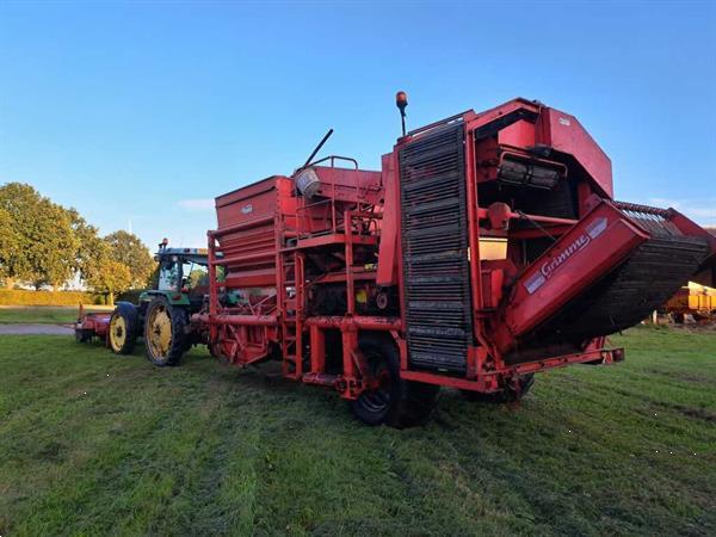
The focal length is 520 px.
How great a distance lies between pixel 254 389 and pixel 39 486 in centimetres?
400

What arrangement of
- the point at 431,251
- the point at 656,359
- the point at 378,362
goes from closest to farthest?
the point at 431,251 < the point at 378,362 < the point at 656,359

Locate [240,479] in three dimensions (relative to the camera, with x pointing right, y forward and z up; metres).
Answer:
(-0.93, 4.09, -1.67)

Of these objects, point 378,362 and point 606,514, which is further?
point 378,362

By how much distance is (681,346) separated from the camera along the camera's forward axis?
42.9 feet

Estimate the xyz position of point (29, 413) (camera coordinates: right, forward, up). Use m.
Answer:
(-4.03, 6.34, -1.78)

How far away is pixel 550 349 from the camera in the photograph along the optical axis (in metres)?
5.43

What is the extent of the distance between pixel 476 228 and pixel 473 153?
2.24 ft

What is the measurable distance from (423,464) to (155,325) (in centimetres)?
825

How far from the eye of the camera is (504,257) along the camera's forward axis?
5156 mm

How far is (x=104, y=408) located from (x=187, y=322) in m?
3.71

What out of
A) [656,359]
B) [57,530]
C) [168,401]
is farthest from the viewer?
[656,359]

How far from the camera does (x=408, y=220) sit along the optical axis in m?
5.16

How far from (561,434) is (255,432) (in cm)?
315

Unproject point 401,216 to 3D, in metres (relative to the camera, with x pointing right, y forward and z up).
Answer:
(0.44, 5.24, 0.53)

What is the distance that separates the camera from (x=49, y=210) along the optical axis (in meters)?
45.7

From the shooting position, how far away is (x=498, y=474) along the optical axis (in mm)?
4254

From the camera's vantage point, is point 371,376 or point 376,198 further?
point 376,198

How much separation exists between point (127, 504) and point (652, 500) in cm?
375

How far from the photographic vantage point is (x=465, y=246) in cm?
461

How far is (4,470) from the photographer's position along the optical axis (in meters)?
4.42

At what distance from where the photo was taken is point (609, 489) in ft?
12.8

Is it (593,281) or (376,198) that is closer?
(593,281)
